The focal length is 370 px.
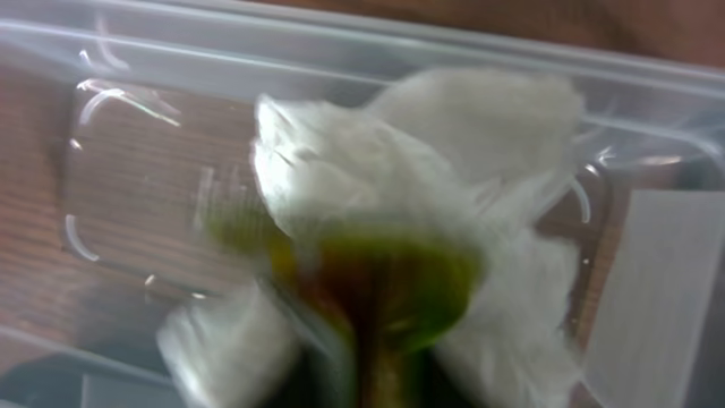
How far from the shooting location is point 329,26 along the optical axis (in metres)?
0.193

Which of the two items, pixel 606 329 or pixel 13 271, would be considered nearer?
pixel 606 329

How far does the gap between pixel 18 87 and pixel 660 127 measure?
1.161ft

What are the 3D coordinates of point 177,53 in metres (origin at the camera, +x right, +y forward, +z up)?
(-0.105, 0.204, 0.084)

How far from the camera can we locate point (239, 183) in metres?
0.203

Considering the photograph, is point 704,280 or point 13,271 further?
point 13,271

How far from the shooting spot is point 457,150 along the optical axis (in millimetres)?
168

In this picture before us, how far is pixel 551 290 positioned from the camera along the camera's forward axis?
182 millimetres

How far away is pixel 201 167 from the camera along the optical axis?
206 millimetres

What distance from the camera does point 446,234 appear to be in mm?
159

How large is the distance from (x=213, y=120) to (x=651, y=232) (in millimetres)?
231

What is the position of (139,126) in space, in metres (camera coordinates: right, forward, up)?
(-0.130, 0.211, 0.045)

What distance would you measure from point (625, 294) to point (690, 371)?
46mm

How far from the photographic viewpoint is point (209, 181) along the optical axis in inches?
8.10

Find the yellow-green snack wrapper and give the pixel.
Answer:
(391, 278)

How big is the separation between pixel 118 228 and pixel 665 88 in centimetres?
30.0

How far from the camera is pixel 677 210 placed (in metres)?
0.171

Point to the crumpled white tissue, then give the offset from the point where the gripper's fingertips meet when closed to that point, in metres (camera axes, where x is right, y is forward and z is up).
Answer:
(340, 159), offset (-0.010, 0.064, 0.053)
